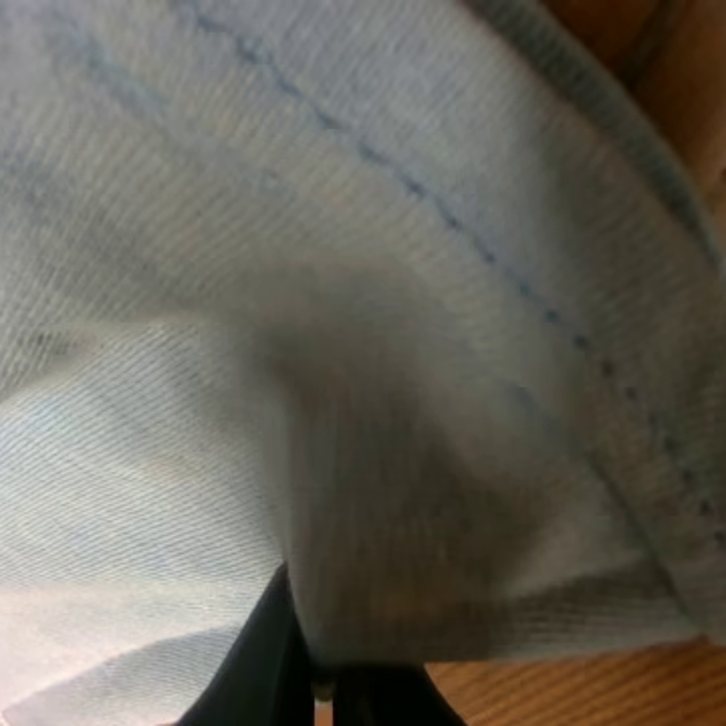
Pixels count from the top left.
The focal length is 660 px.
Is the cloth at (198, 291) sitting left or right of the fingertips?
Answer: left
